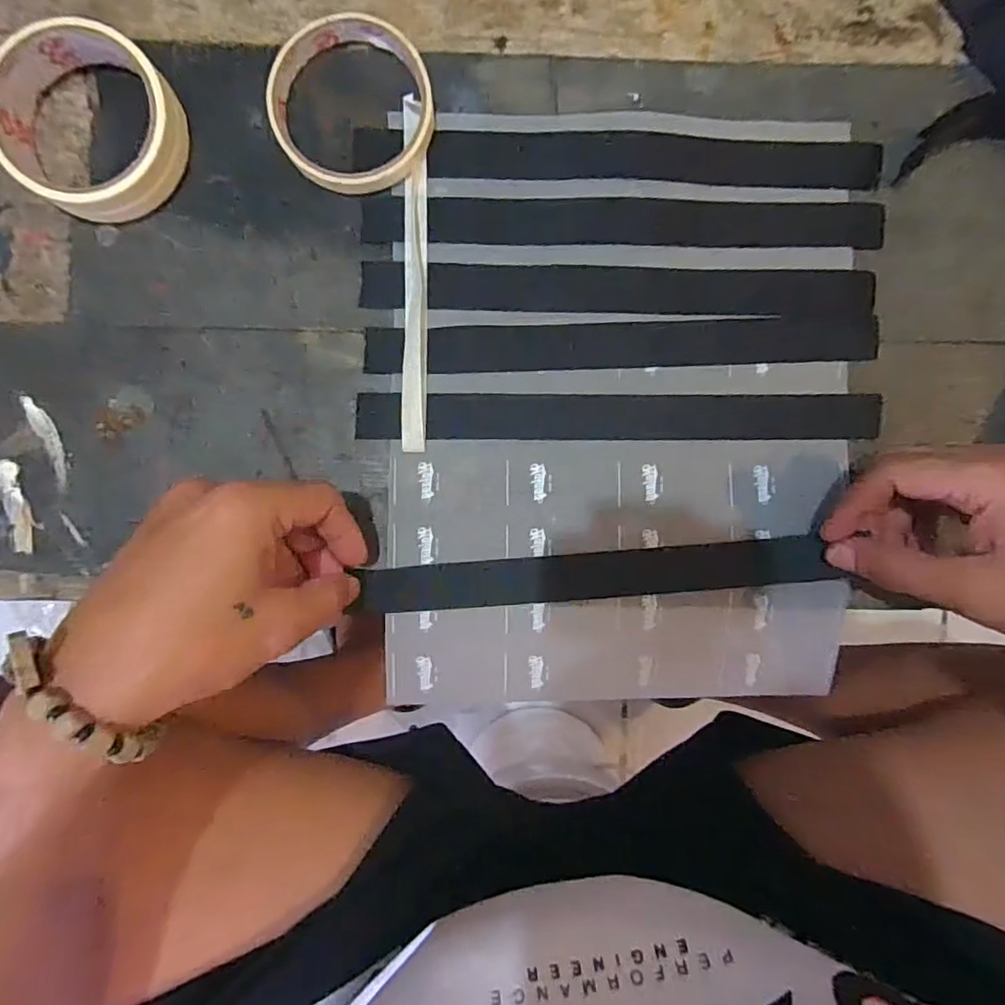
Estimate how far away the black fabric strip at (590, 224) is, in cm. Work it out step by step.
Edges: (362, 220), (883, 224)
True span ≈ 29.2 cm
Span in the image = sqrt((883 - 362)^2 + (224 - 220)^2) = 521 px
Focal length ≈ 570 px
Depth = focal length * true span / span in the image = 570 * 29.2 / 521 = 31.9 cm
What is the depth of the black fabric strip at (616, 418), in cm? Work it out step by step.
Edges: (354, 415), (882, 415)
True span ≈ 29.6 cm
Span in the image = 882 - 354 = 528 px
Depth = focal length * true span / span in the image = 570 * 29.6 / 528 = 32.0 cm
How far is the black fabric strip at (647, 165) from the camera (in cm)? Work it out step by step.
Edges: (352, 149), (881, 165)
True span ≈ 29.1 cm
Span in the image = sqrt((881 - 352)^2 + (165 - 149)^2) = 529 px
Depth = focal length * true span / span in the image = 570 * 29.1 / 529 = 31.4 cm
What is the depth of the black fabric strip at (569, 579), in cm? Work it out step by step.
Edges: (359, 595), (825, 557)
True span ≈ 25.8 cm
Span in the image = sqrt((825 - 359)^2 + (595 - 557)^2) = 468 px
Depth = focal length * true span / span in the image = 570 * 25.8 / 468 = 31.4 cm
